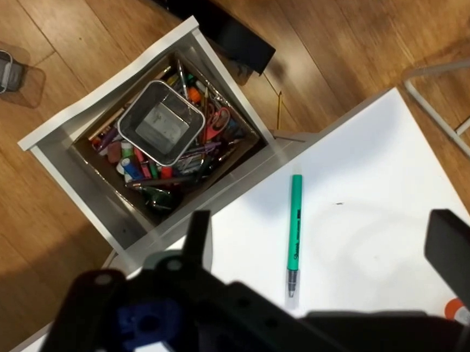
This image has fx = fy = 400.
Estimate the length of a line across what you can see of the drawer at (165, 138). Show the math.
Real size ≈ 31.7 cm
Edge pixels: (77, 205), (237, 86)
Size in the image = √((237 − 77)² + (205 − 86)²) = 199 px
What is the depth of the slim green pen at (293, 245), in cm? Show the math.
Real size ≈ 12.4 cm
Edge pixels: (292, 297), (296, 175)
Size in the image = √((296 − 292)² + (297 − 175)²) = 122 px
Depth = focal length × real size / size in the image = 400 × 12.4 / 122 = 40.7 cm
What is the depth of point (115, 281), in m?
0.108
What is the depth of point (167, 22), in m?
1.036
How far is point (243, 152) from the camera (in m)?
0.666
